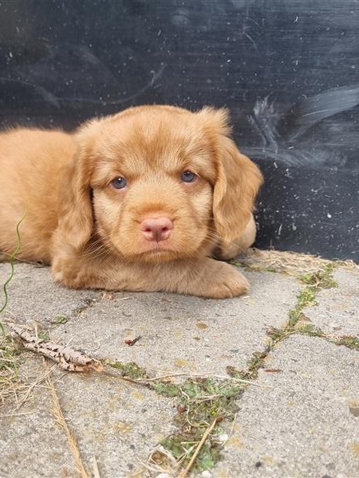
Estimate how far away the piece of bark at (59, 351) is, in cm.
30.4
